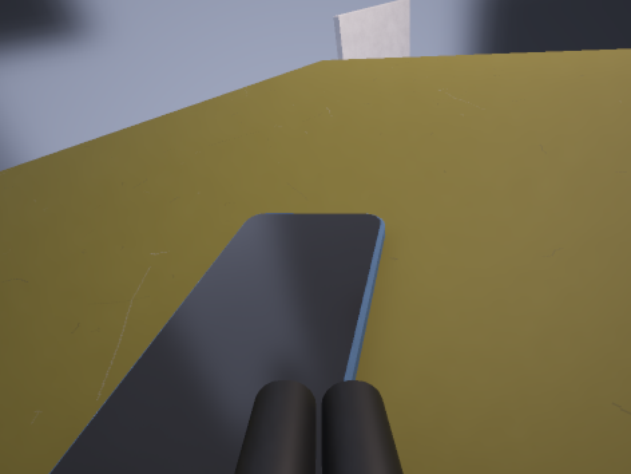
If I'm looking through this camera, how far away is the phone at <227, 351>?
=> 4.9 inches
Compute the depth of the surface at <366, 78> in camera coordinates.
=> 19.6 inches
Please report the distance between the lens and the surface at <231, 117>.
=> 17.2 inches
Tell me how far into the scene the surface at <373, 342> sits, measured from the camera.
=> 5.0 inches
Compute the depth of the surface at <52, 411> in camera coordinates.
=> 4.9 inches
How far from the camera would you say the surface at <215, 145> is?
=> 13.8 inches
